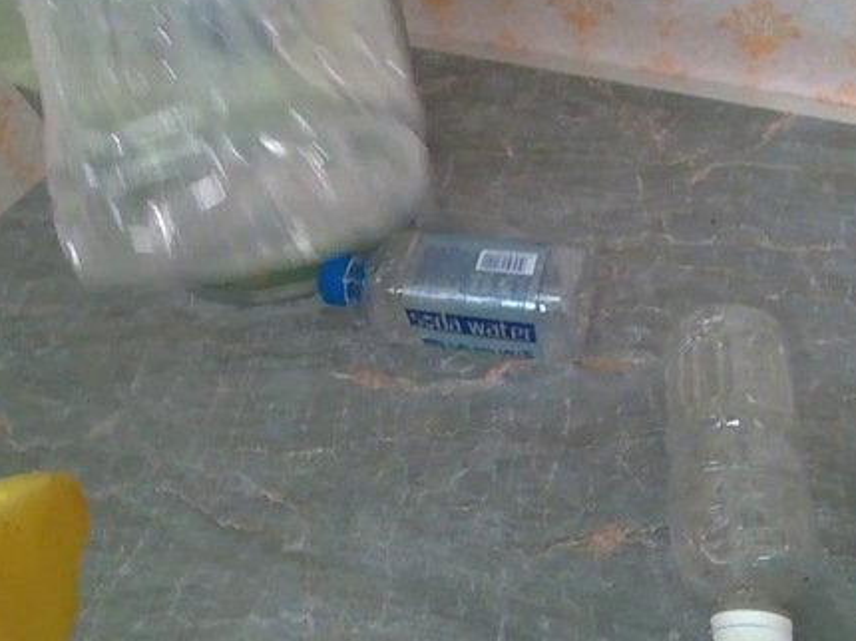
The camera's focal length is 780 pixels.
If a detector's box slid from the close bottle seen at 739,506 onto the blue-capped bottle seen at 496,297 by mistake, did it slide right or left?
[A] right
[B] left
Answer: [B] left
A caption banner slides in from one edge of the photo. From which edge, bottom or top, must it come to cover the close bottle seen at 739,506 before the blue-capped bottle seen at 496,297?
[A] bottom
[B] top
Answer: [A] bottom
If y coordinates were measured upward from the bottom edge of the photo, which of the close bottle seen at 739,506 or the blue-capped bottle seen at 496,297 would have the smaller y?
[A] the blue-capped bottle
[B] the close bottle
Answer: [B] the close bottle
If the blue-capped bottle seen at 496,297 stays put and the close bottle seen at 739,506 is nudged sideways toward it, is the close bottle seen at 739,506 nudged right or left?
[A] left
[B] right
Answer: [A] left
